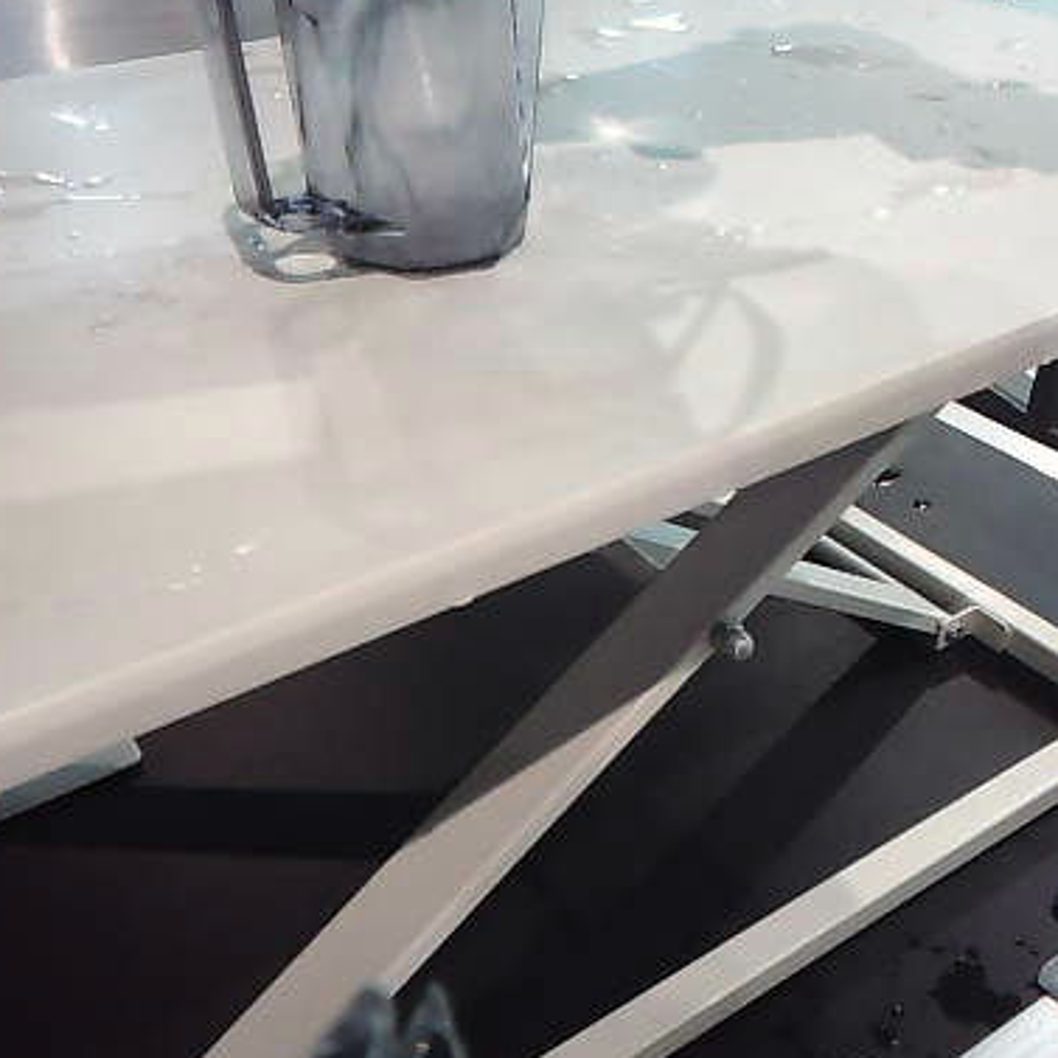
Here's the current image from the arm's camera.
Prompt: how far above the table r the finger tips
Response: 7.0 cm

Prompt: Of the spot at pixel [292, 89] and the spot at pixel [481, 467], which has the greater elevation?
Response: the spot at pixel [292, 89]

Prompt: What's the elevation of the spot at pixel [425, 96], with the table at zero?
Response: 5.4 cm

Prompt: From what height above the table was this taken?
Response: 15.4 cm

